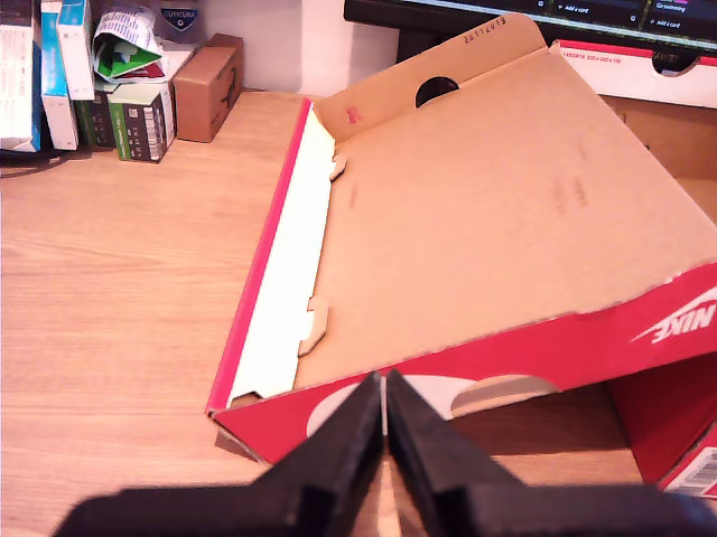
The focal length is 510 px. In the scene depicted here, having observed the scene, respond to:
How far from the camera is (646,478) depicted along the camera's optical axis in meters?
0.248

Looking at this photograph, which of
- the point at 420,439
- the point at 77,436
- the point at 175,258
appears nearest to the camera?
the point at 420,439

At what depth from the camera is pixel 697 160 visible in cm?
48.3

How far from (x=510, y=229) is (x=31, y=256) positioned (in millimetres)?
289

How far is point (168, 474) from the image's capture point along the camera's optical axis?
0.223 metres

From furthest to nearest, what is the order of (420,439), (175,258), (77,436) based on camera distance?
(175,258) → (77,436) → (420,439)

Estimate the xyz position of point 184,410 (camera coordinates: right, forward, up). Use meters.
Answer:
(-0.092, 0.249, -0.064)

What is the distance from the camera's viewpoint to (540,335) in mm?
169

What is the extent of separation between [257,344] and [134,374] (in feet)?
0.235

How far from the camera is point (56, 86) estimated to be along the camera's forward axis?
37.2cm

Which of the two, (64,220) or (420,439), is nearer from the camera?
(420,439)

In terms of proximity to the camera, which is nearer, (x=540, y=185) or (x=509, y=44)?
(x=540, y=185)

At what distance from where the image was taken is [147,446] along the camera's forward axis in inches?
9.14

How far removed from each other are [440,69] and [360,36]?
0.167 meters

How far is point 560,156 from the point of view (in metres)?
0.288

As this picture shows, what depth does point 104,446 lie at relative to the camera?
22.9cm

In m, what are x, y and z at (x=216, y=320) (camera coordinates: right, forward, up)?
(-0.091, 0.298, -0.024)

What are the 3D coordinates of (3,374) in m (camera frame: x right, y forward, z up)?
(-0.181, 0.251, -0.047)

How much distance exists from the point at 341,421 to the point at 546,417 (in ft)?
0.665

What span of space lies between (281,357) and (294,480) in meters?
0.177

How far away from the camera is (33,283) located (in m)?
0.301

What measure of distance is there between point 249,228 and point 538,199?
206mm

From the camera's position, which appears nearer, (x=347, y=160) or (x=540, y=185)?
(x=540, y=185)
